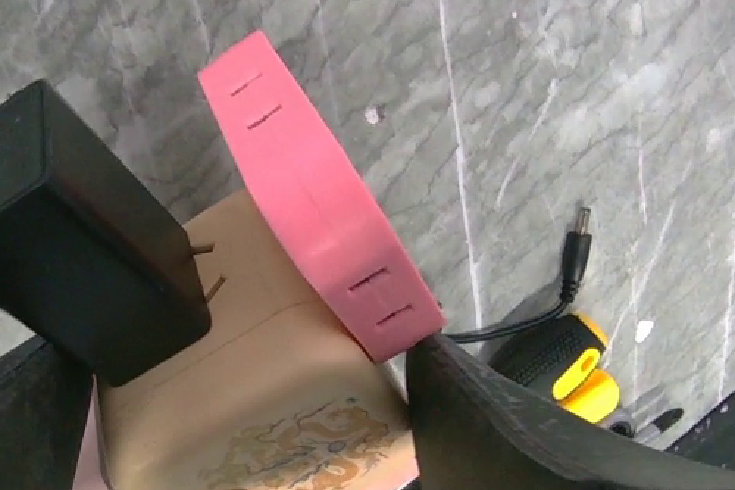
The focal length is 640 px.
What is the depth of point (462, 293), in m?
0.229
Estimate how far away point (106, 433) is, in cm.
12.2
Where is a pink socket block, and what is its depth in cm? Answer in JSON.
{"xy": [318, 205], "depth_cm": 10.3}
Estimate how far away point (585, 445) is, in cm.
7.9
